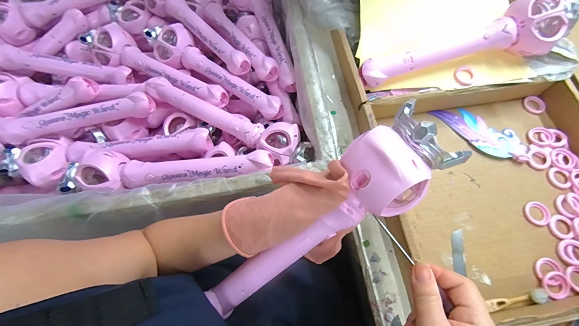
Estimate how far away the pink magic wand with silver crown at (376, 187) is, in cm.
29.9
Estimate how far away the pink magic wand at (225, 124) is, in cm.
53.3
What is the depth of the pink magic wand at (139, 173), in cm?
46.2
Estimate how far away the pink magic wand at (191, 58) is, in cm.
58.4
